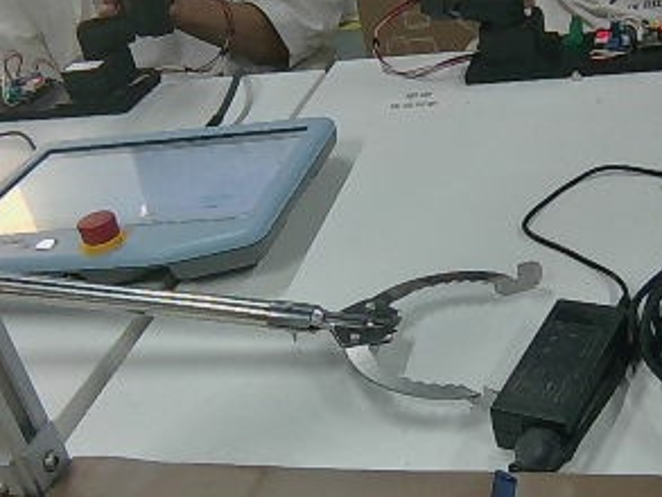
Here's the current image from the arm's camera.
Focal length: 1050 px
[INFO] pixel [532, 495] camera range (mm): 435
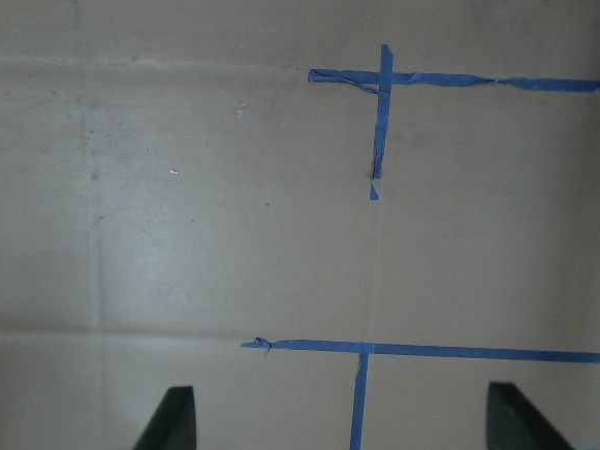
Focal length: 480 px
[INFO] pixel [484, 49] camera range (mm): 391
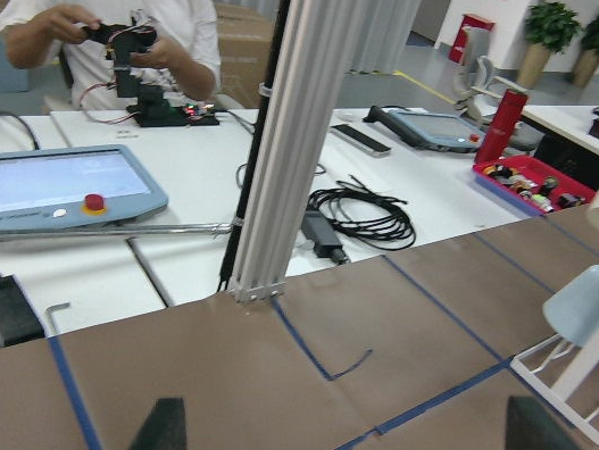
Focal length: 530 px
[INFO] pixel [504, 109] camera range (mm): 1381
